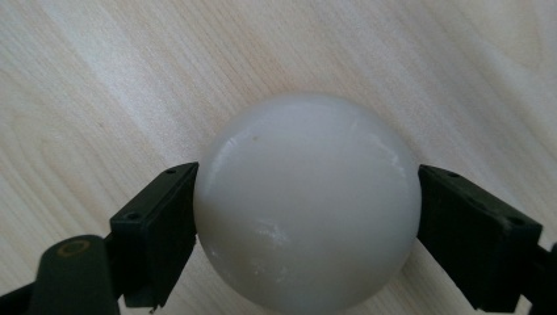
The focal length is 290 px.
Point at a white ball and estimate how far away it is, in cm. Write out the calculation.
Pixel: (306, 200)
Edges: (195, 203), (419, 203)
Size in pixels = 419 - 195 = 224 px
True size ~ 6.0 cm
Distance = focal length * true size / size in pixels = 290 * 6.0 / 224 = 7.8 cm
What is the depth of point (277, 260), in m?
0.07
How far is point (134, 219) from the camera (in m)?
0.06
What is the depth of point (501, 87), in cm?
10.5
